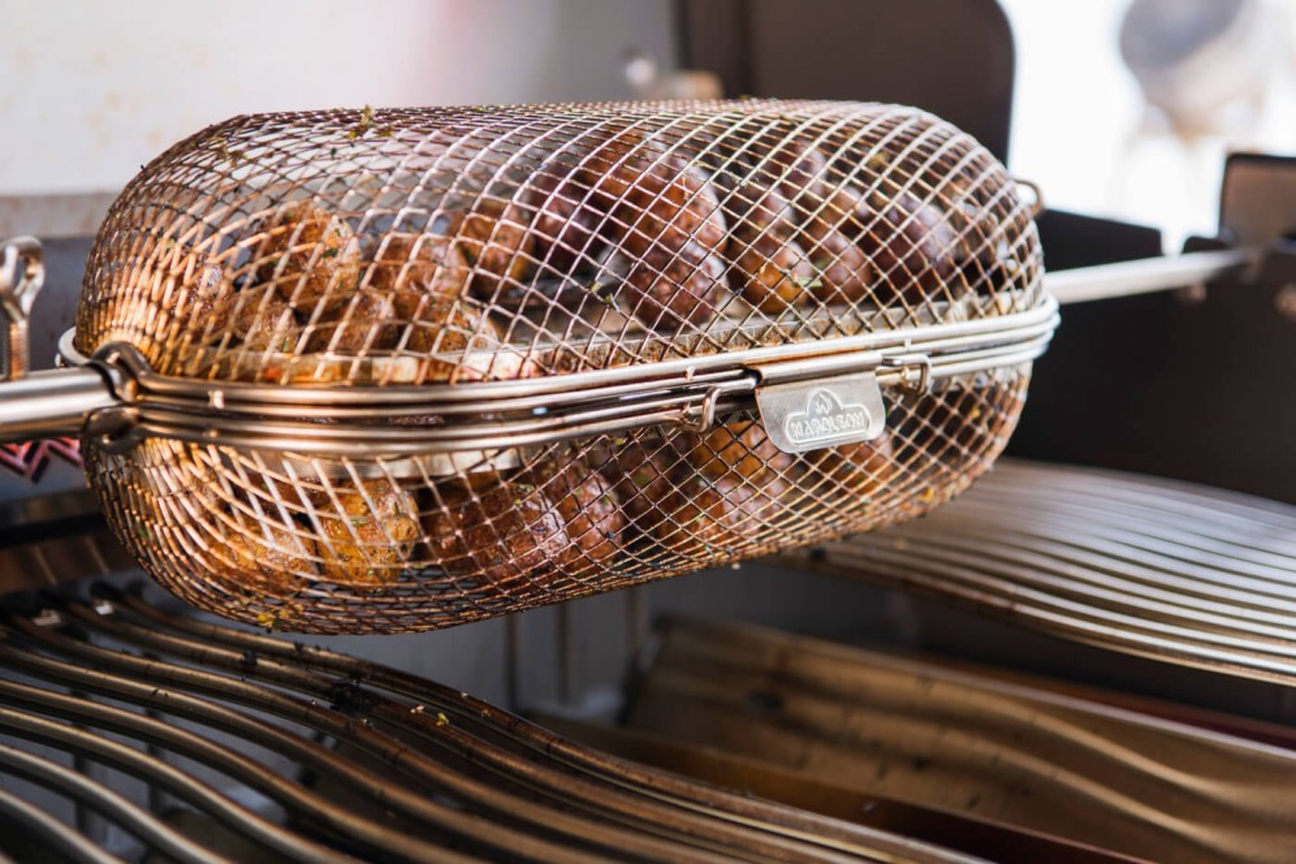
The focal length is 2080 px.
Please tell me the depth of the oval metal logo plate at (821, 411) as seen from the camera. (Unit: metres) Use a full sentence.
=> The oval metal logo plate at (821, 411) has a depth from the camera of 0.614 metres.
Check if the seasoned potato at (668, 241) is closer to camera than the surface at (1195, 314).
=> yes
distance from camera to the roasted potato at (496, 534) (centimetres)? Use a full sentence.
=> The camera is separated from the roasted potato at (496, 534) by 58.7 centimetres.
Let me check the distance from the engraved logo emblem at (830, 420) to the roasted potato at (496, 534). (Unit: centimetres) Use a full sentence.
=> The estimated distance from the roasted potato at (496, 534) to the engraved logo emblem at (830, 420) is 10.6 centimetres.
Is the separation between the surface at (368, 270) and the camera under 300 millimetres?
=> no
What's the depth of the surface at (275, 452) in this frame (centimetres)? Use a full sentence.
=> The distance between the lens and the surface at (275, 452) is 55.5 centimetres.
